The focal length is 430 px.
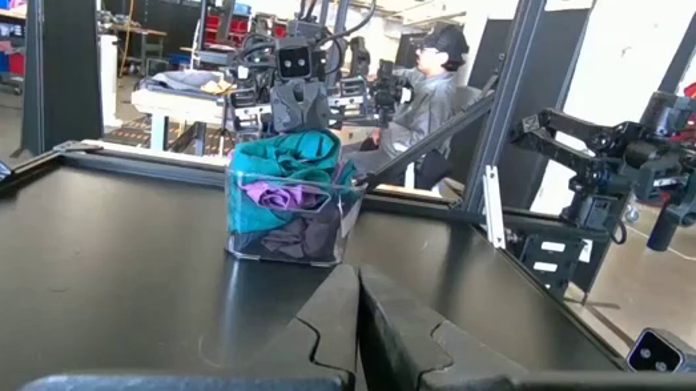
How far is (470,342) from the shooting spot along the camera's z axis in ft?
0.219

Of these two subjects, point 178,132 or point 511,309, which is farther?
point 178,132

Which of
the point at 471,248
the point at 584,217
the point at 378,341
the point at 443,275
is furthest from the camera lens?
the point at 584,217

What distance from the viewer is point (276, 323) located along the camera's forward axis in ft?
1.286

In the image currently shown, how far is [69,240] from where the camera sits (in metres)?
0.467

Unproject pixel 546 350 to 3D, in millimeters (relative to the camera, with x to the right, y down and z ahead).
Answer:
(198, 156, 437)

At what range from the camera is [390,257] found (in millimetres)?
586

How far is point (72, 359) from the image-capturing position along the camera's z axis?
11.85 inches

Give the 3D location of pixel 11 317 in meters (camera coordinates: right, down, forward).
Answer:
(-0.276, 0.100, 0.329)

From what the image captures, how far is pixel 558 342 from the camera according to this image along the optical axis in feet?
1.496

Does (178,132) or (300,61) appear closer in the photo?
(300,61)

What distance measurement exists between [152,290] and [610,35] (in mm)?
2689

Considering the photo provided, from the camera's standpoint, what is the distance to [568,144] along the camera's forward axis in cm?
99.1

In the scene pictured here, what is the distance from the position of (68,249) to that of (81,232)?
0.150ft

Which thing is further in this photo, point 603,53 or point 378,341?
point 603,53

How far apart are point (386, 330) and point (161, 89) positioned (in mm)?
2016

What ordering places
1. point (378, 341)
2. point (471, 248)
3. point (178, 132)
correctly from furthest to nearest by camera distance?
point (178, 132), point (471, 248), point (378, 341)

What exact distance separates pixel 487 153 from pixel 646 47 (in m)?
2.138

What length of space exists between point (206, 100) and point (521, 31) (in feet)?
4.665

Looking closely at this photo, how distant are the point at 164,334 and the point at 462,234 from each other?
51.5cm

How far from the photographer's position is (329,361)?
0.195ft

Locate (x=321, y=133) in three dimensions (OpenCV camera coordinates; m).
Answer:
(-0.037, -0.082, 0.577)

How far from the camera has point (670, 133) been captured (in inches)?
29.86
